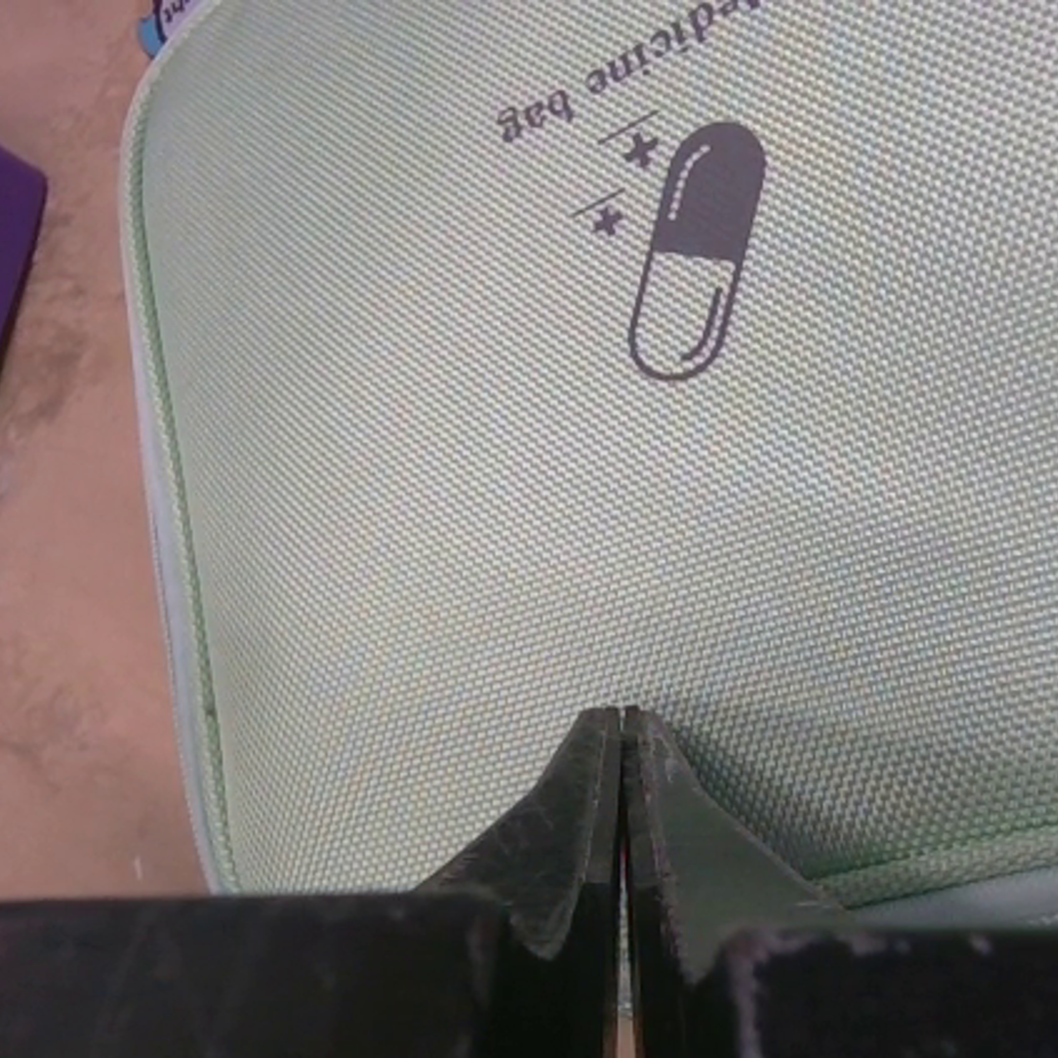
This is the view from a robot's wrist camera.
Check the length of the pill logo at x=704, y=218. Reply in plain English. Answer: The actual length of the pill logo at x=704, y=218 is close to 0.04 meters.
How far away from the viewer does the pill logo at x=704, y=218 sit? Reply in plain English. Answer: Along the camera's viewing axis, the pill logo at x=704, y=218 is 0.15 meters out.
